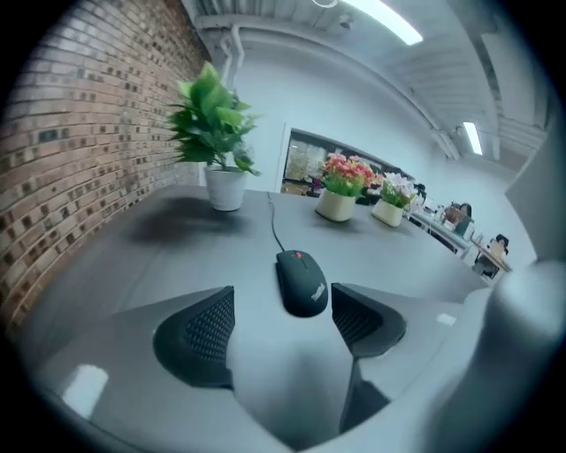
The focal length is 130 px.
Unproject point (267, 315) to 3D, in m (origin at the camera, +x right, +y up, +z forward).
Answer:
(-0.019, -0.102, 0.132)

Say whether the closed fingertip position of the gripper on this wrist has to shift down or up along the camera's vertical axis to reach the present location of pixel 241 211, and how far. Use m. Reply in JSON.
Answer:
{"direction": "up", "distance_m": 0.090}

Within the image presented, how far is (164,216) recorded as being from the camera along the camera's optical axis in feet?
0.84

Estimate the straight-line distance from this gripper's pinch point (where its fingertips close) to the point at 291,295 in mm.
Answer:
45

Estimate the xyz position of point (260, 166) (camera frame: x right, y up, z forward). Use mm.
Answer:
(-385, 928, 2033)

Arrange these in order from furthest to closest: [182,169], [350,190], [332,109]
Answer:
[332,109], [182,169], [350,190]

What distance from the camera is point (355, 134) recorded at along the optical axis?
203.9 centimetres

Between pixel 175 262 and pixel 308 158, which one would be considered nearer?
pixel 175 262

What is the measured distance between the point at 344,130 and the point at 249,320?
2.80 meters

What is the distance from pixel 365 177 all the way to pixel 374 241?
0.19 meters

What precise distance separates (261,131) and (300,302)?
2.21m

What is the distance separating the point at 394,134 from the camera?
214.1cm

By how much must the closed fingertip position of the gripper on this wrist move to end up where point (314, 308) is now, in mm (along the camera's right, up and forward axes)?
(26, -42, 26)

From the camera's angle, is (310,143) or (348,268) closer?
(348,268)

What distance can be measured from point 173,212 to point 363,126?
3051 millimetres

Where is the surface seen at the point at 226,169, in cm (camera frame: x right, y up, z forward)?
(-15.0, 14.4, 32.0)

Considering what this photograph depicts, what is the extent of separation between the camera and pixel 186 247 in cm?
19.5

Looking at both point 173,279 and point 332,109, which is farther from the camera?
point 332,109

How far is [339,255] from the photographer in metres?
0.26

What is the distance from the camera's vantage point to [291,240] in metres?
0.28

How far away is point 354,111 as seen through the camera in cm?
179.4

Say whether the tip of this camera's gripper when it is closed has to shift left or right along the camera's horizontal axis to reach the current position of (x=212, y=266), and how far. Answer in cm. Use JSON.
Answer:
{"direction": "left", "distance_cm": 11.2}

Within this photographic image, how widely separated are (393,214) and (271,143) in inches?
77.28

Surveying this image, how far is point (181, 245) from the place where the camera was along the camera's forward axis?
0.20 metres

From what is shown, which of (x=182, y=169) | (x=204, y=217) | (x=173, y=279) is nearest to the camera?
(x=173, y=279)

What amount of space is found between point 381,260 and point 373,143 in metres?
3.06

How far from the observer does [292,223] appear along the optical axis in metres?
0.34
